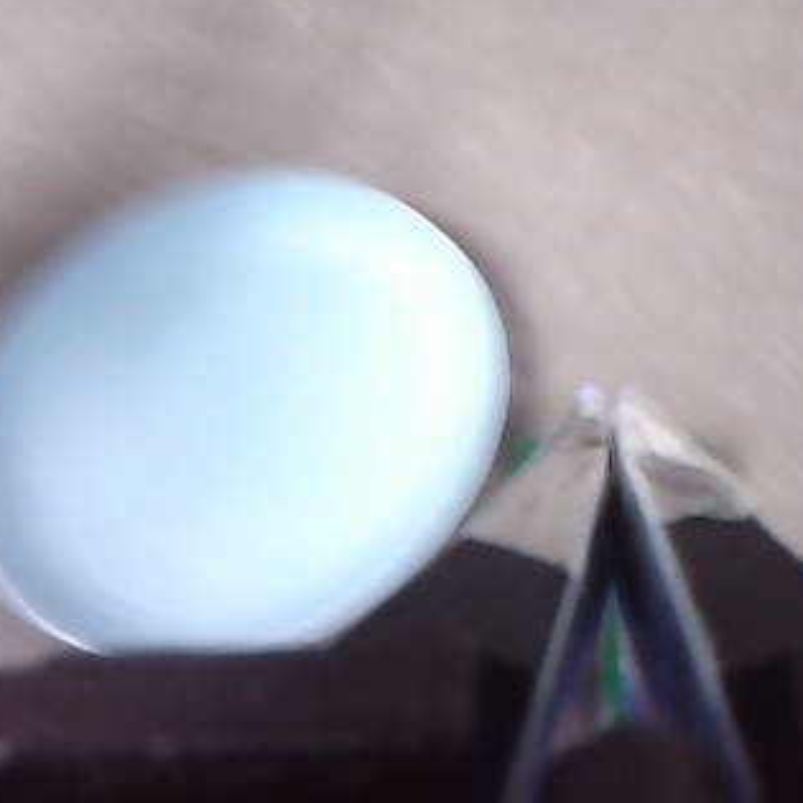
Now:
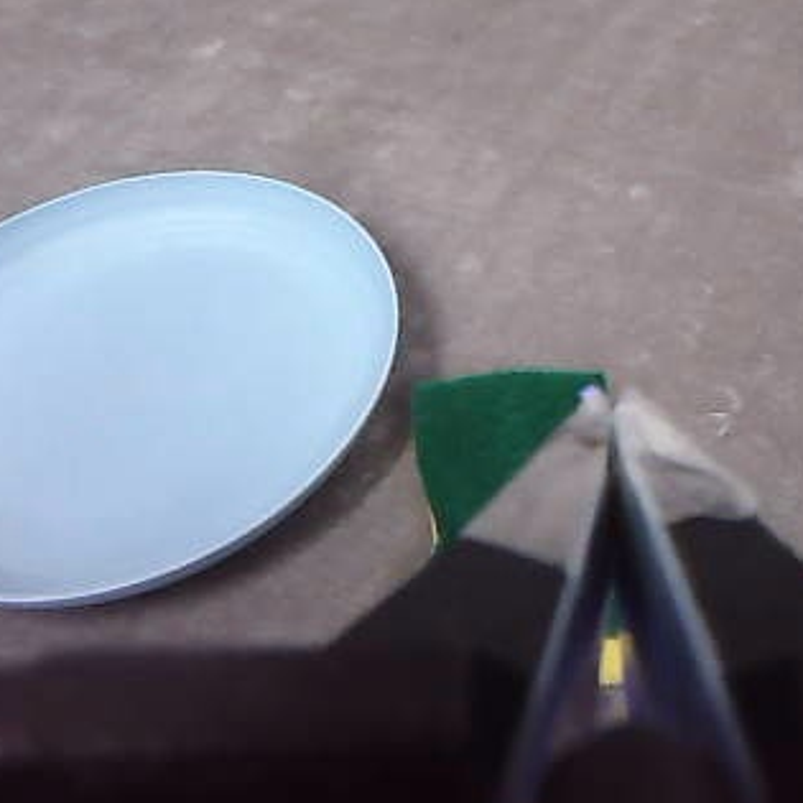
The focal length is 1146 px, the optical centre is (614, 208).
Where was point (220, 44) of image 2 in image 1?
[306, 5]
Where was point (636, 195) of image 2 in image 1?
[737, 200]
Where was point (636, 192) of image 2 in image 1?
[737, 197]
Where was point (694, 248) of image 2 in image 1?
[798, 268]
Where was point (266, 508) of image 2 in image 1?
[384, 561]
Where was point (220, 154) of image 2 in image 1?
[314, 141]
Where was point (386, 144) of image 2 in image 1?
[480, 132]
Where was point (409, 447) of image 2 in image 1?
hidden
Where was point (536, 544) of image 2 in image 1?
on the gripper
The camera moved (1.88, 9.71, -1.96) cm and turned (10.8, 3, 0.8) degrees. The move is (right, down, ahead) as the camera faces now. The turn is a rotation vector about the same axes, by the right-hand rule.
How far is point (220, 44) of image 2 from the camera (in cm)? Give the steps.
In image 1: (306, 5)
Lens distortion: small
Without the rotation = (306, 5) rotated by (-10.8, -3, -0.8) degrees = (244, 226)
Shift in y = 226 - 44 = 182 px
Pixels from centre = 226 - 208 = 18 px
Depth = (focal length × move down - pixels from centre × move ahead) / shift = (1146 × 9.71 - 18 × (-1.96)) / 182 = (11127.66 - (-35.28)) / 182 = 11162.94 / 182 = 61.3 cm
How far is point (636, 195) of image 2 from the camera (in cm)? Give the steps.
In image 1: (737, 200)
Lens distortion: small
Without the rotation = (737, 200) rotated by (-10.8, -3, -0.8) degrees = (679, 417)
Shift in y = 417 - 195 = 222 px
Pixels from centre = 417 - 208 = 209 px
Depth = (focal length × move down - pixels from centre × move ahead) / shift = (1146 × 9.71 - 209 × (-1.96)) / 222 = (11127.66 - (-409.64)) / 222 = 11537.3 / 222 = 52.0 cm
